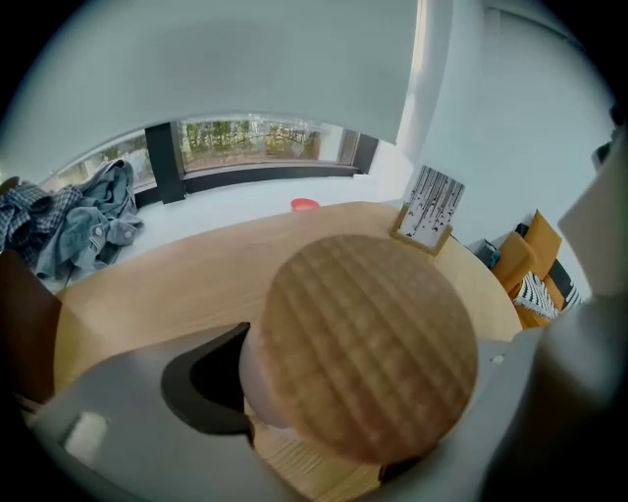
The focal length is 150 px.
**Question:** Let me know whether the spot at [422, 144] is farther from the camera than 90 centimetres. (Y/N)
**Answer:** N

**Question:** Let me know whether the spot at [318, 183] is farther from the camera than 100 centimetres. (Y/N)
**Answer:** N

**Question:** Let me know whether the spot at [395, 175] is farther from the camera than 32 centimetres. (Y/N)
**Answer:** Y

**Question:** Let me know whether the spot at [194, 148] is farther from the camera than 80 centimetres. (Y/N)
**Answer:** N

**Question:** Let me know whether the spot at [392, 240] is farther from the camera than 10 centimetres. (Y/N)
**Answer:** Y

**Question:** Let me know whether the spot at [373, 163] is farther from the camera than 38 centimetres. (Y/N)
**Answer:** Y

